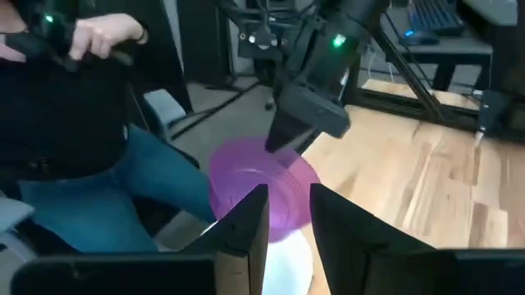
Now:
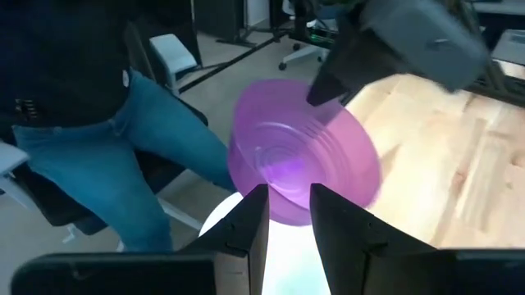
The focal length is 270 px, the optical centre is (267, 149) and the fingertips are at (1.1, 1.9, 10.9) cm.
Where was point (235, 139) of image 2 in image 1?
[212, 185]
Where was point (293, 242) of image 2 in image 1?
[272, 254]
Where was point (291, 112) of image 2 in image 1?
[257, 159]
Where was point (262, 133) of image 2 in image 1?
[235, 177]
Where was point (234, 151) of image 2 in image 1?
[213, 194]
